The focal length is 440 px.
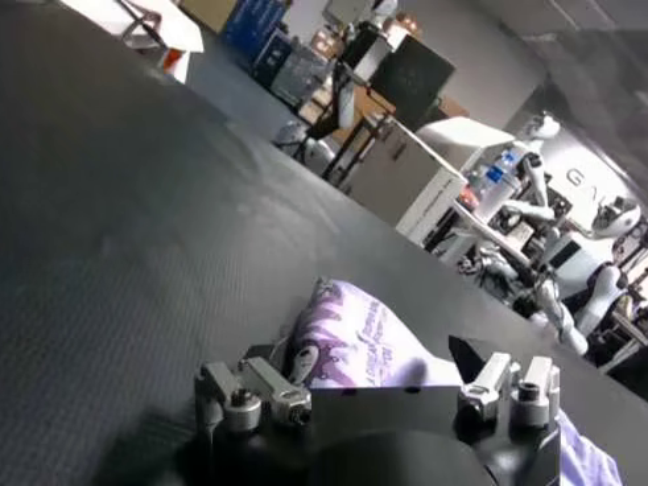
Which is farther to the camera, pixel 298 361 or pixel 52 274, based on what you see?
pixel 298 361

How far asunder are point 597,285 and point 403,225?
45.28 inches

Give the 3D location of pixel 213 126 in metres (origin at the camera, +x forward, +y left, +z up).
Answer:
(0.483, 0.120, 0.127)

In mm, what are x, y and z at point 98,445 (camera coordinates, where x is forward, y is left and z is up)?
(146, 74, -66)

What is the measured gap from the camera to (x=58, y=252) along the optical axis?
203 millimetres

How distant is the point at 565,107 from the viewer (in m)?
5.670

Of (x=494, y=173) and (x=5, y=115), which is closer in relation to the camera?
(x=5, y=115)

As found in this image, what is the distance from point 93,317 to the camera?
0.609 ft

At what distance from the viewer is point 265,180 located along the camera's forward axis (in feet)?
1.477

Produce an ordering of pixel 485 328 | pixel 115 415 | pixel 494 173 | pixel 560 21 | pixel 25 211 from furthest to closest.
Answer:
pixel 560 21 > pixel 494 173 > pixel 485 328 > pixel 25 211 > pixel 115 415

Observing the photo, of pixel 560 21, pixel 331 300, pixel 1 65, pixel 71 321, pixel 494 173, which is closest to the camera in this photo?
pixel 71 321

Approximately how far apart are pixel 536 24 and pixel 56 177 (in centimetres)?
670.0

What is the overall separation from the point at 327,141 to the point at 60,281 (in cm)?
402.2

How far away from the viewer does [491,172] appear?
159.5cm

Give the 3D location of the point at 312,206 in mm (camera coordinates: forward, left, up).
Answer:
(475, 12, 39)

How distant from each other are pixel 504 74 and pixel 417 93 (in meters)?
4.492

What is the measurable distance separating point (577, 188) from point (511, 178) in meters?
5.157

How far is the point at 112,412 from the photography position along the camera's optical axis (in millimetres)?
158

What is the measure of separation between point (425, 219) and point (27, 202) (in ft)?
4.149

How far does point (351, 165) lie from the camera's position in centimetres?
231.9

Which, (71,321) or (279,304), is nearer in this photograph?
(71,321)

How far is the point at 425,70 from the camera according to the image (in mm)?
2157

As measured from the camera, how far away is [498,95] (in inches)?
233.16
